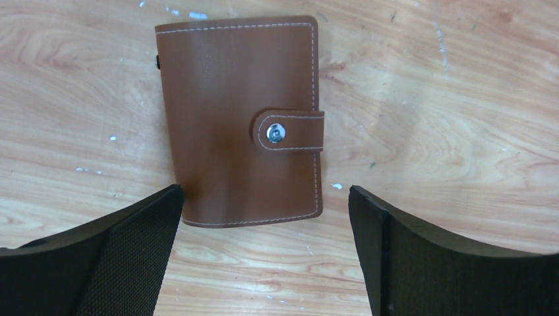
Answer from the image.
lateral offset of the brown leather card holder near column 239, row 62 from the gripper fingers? left 1.1 cm
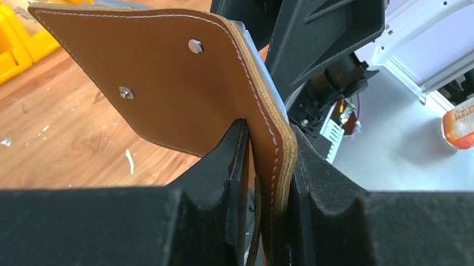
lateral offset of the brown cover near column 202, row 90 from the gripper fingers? left 2.7 cm
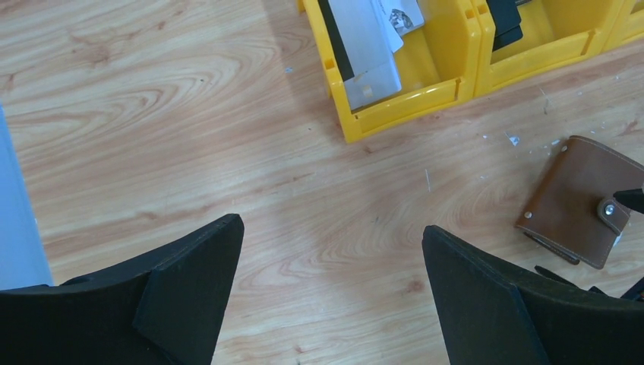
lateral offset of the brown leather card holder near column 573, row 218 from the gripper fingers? right 22.6 cm
